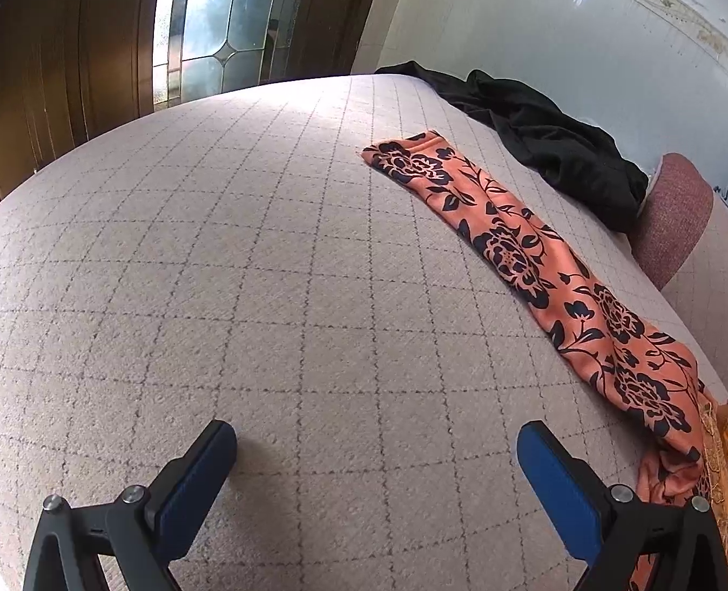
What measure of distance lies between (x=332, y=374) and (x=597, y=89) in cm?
85.7

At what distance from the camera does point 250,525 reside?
0.300 feet

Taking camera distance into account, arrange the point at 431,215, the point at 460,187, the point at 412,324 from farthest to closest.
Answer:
the point at 460,187, the point at 431,215, the point at 412,324

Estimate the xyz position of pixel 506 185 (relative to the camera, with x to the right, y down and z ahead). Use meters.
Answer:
(0.156, -0.124, 0.330)

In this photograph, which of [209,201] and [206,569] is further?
[209,201]

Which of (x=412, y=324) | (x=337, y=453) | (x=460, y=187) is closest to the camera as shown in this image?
(x=337, y=453)

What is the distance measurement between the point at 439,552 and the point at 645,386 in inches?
7.58

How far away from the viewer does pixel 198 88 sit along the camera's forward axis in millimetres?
572

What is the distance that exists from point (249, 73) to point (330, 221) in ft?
2.304

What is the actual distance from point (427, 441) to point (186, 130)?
12.04 inches

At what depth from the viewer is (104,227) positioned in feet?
0.508

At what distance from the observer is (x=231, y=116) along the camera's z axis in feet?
0.899

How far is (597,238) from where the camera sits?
0.337 meters

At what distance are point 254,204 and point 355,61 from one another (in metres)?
0.884

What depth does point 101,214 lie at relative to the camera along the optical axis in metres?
0.160

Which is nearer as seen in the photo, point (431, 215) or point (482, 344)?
point (482, 344)

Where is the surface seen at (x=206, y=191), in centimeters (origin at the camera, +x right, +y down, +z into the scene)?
(-10.4, -7.0, 19.5)

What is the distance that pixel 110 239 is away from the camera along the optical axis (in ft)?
0.496

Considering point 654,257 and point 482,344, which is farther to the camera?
point 654,257

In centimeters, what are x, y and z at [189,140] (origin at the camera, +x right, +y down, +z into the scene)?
(-14.8, -13.5, 23.3)

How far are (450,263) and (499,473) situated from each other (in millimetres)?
130

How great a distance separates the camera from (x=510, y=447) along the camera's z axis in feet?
0.448

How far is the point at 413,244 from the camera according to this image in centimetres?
21.1
